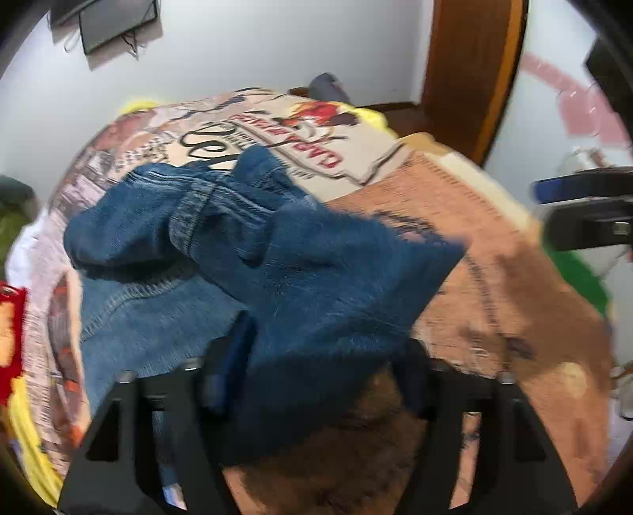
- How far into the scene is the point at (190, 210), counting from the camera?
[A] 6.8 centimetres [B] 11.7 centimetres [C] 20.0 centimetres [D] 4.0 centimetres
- [B] 11.7 centimetres
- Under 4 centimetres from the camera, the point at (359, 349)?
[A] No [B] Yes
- [A] No
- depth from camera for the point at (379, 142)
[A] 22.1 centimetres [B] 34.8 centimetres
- [B] 34.8 centimetres
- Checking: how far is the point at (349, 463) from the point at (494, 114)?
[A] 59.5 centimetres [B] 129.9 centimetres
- [B] 129.9 centimetres
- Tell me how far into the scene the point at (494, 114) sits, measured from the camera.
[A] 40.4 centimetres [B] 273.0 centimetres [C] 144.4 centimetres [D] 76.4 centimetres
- [D] 76.4 centimetres
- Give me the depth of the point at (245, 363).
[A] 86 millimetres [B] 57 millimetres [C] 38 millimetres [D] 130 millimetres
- [A] 86 millimetres
